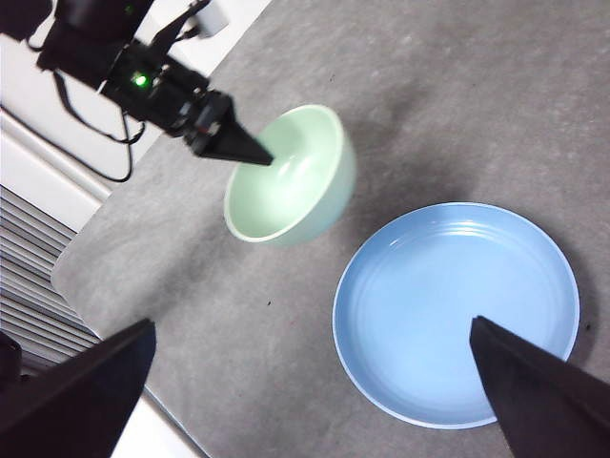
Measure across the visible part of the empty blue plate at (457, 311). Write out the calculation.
True size: about 19.5 cm
Edge pixels: (361, 392), (543, 232)
Size in the image = sqrt((543 - 361)^2 + (392 - 232)^2) = 242 px
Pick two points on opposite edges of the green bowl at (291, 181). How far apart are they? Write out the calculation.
True size: about 13.3 cm
Edge pixels: (252, 241), (339, 118)
Size in the image = sqrt((339 - 252)^2 + (241 - 118)^2) = 151 px
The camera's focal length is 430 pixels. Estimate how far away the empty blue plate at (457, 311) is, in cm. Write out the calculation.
Depth = focal length * true size / size in the image = 430 * 19.5 / 242 = 34.6 cm
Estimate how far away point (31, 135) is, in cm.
123.1
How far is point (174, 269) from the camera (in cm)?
58.7
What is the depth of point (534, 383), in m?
0.09
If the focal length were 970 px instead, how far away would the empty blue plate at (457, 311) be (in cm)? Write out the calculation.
Depth = focal length * true size / size in the image = 970 * 19.5 / 242 = 78.2 cm
